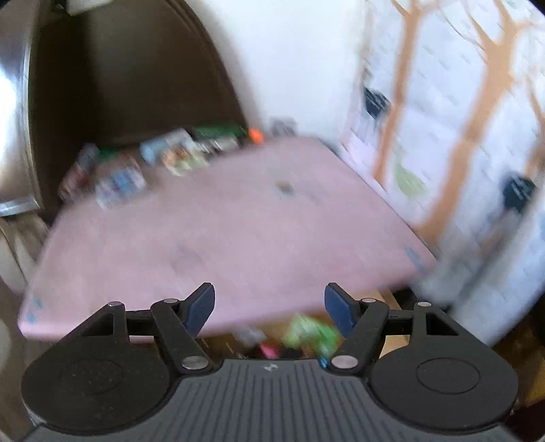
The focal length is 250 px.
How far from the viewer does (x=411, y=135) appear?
27.8 cm

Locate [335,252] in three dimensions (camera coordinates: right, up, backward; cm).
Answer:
(7.0, -2.6, -26.6)

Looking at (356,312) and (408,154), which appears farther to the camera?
(408,154)

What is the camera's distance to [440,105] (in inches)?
8.77

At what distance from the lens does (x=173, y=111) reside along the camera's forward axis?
1.342ft

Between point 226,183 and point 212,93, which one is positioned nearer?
point 226,183

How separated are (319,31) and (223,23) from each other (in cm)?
18.9

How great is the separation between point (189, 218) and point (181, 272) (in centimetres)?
8.1

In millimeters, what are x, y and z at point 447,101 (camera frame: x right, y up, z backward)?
(203, 144, -214)

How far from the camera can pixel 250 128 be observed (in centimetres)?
51.2

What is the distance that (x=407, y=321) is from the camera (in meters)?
0.082

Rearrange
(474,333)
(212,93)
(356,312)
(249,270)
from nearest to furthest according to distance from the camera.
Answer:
(356,312) < (249,270) < (474,333) < (212,93)

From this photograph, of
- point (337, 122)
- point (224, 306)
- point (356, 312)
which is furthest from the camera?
point (337, 122)

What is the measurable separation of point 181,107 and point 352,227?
356mm

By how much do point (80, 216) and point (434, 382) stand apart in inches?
14.71

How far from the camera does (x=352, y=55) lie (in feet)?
1.349

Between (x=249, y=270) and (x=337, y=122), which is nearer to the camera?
(x=249, y=270)

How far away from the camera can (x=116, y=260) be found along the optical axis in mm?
228

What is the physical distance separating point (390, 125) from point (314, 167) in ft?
0.489

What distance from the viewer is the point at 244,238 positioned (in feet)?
0.890

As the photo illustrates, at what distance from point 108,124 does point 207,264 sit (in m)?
0.359

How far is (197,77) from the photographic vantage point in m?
0.379

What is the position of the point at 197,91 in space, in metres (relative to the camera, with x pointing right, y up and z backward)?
(-0.129, 0.243, -0.398)
